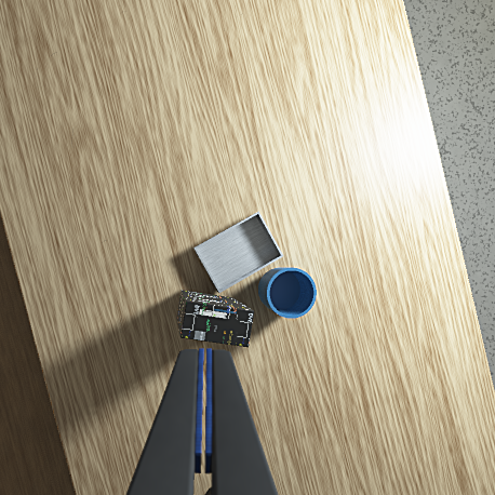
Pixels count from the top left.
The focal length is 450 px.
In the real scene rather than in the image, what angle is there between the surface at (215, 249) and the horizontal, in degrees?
0°
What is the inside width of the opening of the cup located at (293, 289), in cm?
5.9 centimeters
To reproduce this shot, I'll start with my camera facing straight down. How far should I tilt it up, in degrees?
11°
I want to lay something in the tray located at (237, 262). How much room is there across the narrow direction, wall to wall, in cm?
6.7 centimeters
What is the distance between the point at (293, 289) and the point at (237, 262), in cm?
9.0 centimeters
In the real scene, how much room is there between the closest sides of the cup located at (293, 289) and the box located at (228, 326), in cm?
3.7 centimeters
